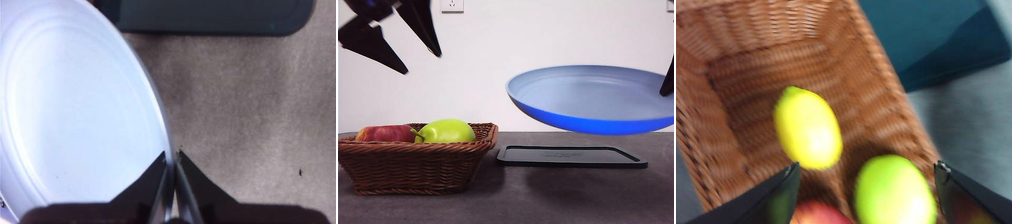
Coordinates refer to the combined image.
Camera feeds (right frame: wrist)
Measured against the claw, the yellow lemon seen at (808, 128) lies left.
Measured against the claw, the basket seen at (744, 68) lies left.
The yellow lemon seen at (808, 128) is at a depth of 236 mm.
